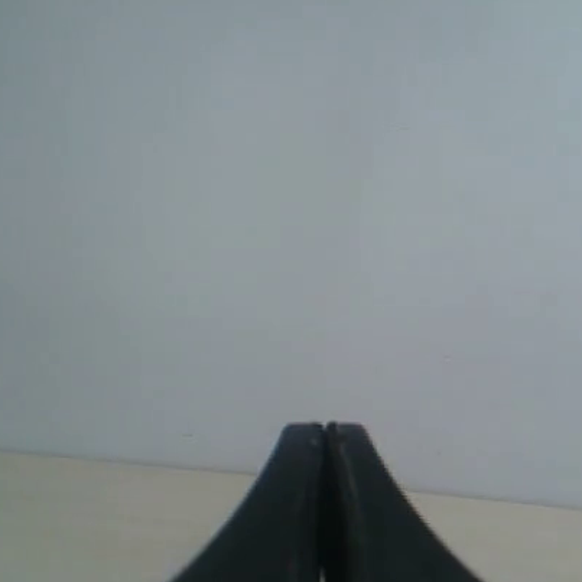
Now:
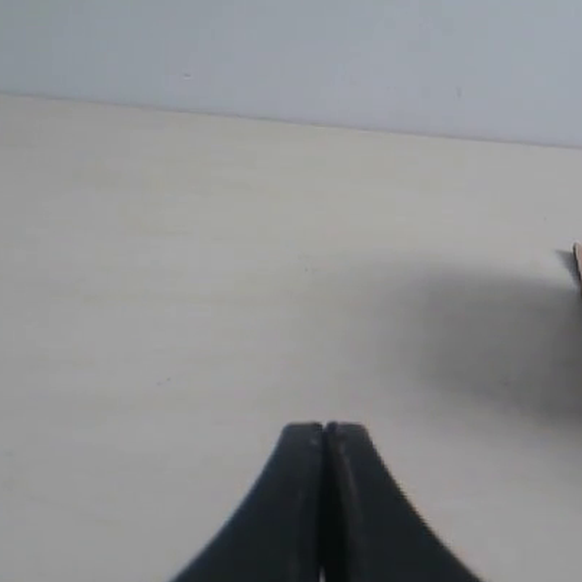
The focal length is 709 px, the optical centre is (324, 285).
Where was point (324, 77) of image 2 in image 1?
hidden
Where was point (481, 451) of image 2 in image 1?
out of view
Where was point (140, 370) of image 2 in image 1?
out of view
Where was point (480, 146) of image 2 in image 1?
[464, 504]
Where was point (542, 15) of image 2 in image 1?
[508, 388]
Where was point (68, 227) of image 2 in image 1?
out of view
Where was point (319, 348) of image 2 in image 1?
out of view
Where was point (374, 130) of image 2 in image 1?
hidden
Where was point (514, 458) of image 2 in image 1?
out of view
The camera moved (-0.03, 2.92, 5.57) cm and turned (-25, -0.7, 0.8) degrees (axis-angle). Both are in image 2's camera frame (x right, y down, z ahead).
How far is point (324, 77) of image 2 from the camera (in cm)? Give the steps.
Match in image 1: hidden, so can't triangulate
Depth ≈ 66.1 cm
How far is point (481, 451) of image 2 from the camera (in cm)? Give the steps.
Match in image 1: out of view, so can't triangulate
Depth ≈ 36.7 cm
